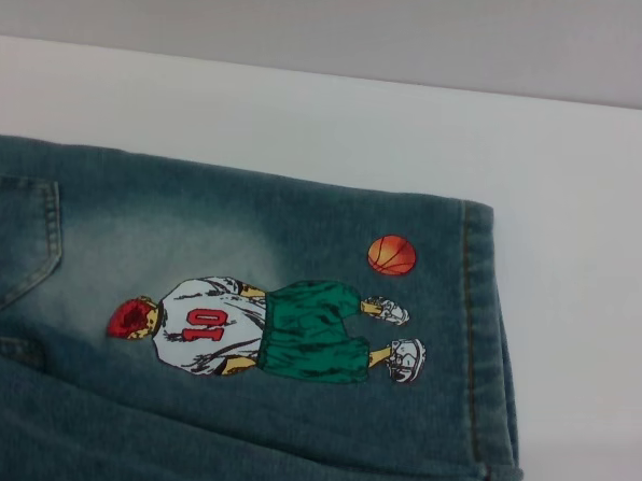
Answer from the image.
What's farther from the viewpoint: the spot at (134, 8) or the stitched hem at (477, 339)?
Answer: spot at (134, 8)
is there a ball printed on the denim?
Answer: yes, there's an orange ball printed near the hem.
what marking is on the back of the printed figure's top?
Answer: a red number 10
Of the two, the spot at (131, 367) and the spot at (470, 127), which is closest to the camera?
Answer: spot at (131, 367)
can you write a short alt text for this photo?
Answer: blue denim clothing with a cartoon basketball player print, lying on a white surface.
I need to know: is the spot at (539, 382) nearer the camera than the spot at (513, 47) is? (Y/N)
Answer: Y.
